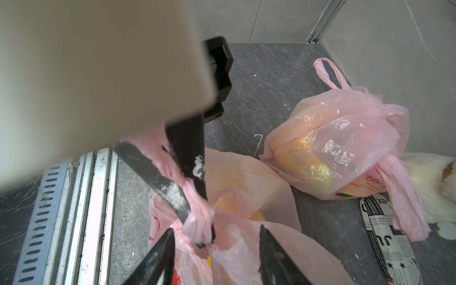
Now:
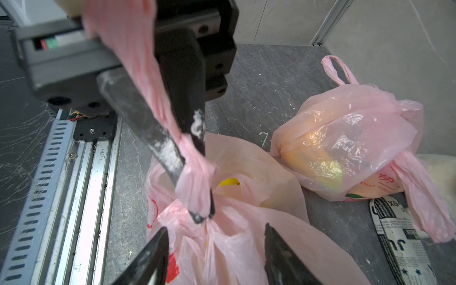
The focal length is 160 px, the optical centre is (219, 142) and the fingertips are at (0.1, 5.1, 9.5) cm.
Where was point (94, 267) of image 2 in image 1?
[100, 268]
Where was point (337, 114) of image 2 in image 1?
[326, 119]
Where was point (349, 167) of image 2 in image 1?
[336, 170]
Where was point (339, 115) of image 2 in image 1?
[328, 120]
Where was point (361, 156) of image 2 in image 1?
[347, 160]
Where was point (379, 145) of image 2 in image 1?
[364, 150]
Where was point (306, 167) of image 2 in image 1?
[297, 170]
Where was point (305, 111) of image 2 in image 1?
[296, 116]
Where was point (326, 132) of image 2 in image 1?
[316, 136]
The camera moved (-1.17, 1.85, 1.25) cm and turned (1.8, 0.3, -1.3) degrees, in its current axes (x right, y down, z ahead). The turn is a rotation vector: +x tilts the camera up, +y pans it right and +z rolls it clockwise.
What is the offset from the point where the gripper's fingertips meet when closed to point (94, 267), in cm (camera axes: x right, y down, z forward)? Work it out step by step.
In image 1: (100, 268)
Lens distortion: small
Corrected for the turn = (100, 268) rotated by (-1.8, -0.3, 1.3) degrees = (93, 274)
Shift in y = 274 - 267 = 7 px, too small to triangulate
Depth ≈ 23.1 cm
Right of the camera ≈ -18.1 cm
Down from the camera ≈ 16.9 cm
From the fingertips = (right, down, depth) - fingertips = (-18.1, 16.9, 23.1) - (0.1, 5.1, 9.5) = (-18.2, 11.8, 13.6) cm
Would closing now pinch that exact spot? no
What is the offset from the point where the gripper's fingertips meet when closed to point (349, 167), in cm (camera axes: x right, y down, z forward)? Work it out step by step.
In image 1: (336, 170)
Lens distortion: small
Corrected for the turn = (336, 170) rotated by (-1.8, -0.3, 1.3) degrees = (335, 178)
Shift in x = 335 - 349 = -14 px
Pixels from centre = 335 - 219 = 116 px
Depth = (focal length · move right - pixels from centre · move ahead) / shift = (160 · (-1.17) - 116 · 1.25) / (-14) = (-187.2 - 145) / (-14) = -332.2 / (-14) = 23.7 cm
Right of the camera ≈ 19.4 cm
Down from the camera ≈ 3.4 cm
From the fingertips = (right, down, depth) - fingertips = (19.4, 3.4, 23.7) - (0.1, 5.1, 9.5) = (19.3, -1.7, 14.2) cm
Would closing now pinch that exact spot? no
